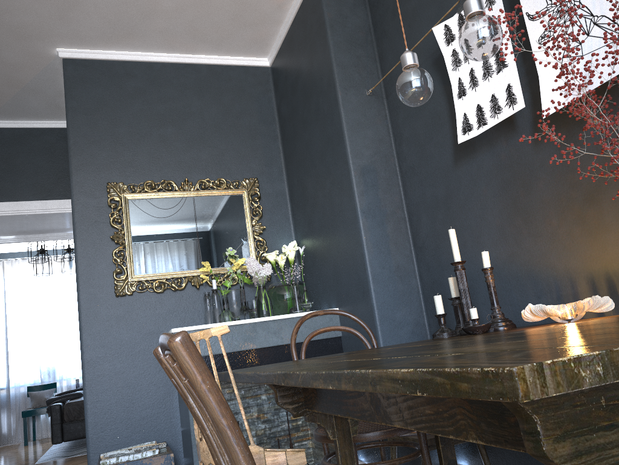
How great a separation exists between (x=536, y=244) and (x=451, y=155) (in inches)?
26.4

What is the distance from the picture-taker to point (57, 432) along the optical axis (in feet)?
18.6

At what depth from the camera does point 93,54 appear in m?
3.76

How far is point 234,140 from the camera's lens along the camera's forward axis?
3979 millimetres

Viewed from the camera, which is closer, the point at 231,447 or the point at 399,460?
the point at 231,447

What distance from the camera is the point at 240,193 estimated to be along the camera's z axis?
3869 mm

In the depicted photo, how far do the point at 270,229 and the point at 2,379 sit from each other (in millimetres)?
6403

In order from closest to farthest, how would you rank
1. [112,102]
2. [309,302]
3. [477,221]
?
[477,221] < [309,302] < [112,102]

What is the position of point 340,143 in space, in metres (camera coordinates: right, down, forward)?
(0.18, -0.56, 3.08)

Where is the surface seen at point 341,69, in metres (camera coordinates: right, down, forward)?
(0.18, -0.99, 3.10)

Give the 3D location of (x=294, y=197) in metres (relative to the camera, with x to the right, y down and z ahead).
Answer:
(-0.11, -0.32, 3.90)

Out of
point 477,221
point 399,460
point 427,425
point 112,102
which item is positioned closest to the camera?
point 427,425

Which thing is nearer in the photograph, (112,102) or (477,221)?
(477,221)

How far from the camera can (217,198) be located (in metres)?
3.82

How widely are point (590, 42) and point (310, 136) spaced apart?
202 cm

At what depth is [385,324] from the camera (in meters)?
2.82

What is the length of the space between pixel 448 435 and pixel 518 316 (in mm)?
1380

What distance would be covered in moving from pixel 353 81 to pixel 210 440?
2.65 meters

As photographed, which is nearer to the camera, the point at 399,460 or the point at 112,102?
the point at 399,460

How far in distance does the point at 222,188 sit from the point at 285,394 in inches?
90.2

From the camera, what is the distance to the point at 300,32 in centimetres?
355

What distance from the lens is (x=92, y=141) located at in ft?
11.9

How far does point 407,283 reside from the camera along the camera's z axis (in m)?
2.92
